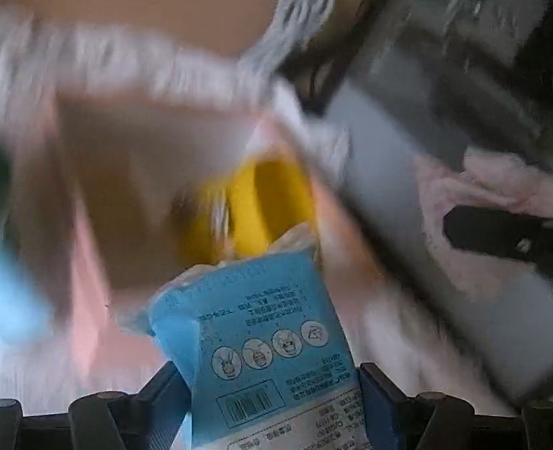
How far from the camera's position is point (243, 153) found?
44.8cm

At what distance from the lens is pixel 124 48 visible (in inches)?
16.16

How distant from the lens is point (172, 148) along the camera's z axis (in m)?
0.407

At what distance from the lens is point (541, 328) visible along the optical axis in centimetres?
33.2

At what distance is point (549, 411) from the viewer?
81mm

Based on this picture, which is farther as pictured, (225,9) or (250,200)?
(225,9)

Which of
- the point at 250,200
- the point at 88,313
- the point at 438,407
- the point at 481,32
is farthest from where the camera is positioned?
the point at 481,32

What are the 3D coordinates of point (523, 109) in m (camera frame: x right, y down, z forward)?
(0.199, -0.095, 0.357)

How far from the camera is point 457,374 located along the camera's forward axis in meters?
0.359

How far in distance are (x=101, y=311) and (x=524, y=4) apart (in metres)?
0.369

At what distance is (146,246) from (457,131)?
0.271 m

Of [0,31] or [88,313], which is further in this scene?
[0,31]

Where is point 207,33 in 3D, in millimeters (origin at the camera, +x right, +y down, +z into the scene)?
(-66, -186, 454)

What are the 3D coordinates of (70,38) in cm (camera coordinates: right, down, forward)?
(-17.6, -16.2, 37.9)

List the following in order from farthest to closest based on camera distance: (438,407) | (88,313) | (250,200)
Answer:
(250,200), (88,313), (438,407)

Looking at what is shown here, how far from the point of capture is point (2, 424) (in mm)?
75

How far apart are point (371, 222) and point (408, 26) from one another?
0.193 m

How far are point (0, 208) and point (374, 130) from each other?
1.066 ft

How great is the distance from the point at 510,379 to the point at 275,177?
24.7 centimetres

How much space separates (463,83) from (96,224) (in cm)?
32.2

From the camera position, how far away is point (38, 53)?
1.159ft

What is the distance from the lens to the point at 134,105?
365mm

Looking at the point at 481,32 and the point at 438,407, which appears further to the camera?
the point at 481,32
